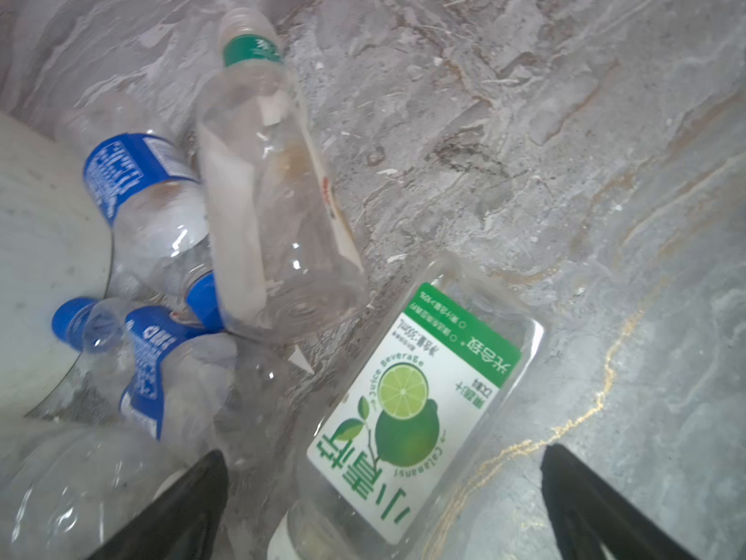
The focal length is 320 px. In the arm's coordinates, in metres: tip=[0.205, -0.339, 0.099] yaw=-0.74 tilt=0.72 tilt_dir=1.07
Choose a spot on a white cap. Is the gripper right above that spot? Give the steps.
White cap: at (280, 539)
Spot straight below the gripper: (403, 434)
Error right in the image ≈ -0.058 m
Error up in the image ≈ -0.043 m
Image right, in the arm's axes = (cos(yaw), sin(yaw)) = (cos(-0.74), sin(-0.74)) = (0.738, -0.674)
Image up, in the arm's axes = (-sin(yaw), cos(yaw)) = (0.674, 0.738)
Move = error right * image right + error up * image up = -0.058 * (0.738, -0.674) + (-0.043) * (0.674, 0.738) = (-0.072, 0.007) m
Target = tip + move = (0.205, -0.339) + (-0.072, 0.007) = (0.133, -0.332) m
Length of the move = sqrt((-0.072)^2 + 0.007^2) = 0.072 m
Lined up (within 0.02 m)? 0.072 >= 0.02, so no
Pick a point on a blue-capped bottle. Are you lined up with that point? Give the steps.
Blue-capped bottle: at (144, 187)
Spot straight below the gripper: (403, 434)
Error right in the image ≈ -0.134 m
Error up in the image ≈ 0.115 m
Image right, in the arm's axes = (cos(yaw), sin(yaw)) = (cos(-0.74), sin(-0.74)) = (0.738, -0.674)
Image up, in the arm's axes = (-sin(yaw), cos(yaw)) = (0.674, 0.738)
Move = error right * image right + error up * image up = -0.134 * (0.738, -0.674) + 0.115 * (0.674, 0.738) = (-0.021, 0.175) m
Target = tip + move = (0.205, -0.339) + (-0.021, 0.175) = (0.184, -0.164) m
Length of the move = sqrt((-0.021)^2 + 0.175^2) = 0.176 m
Lined up (within 0.02 m)? 0.176 >= 0.02, so no
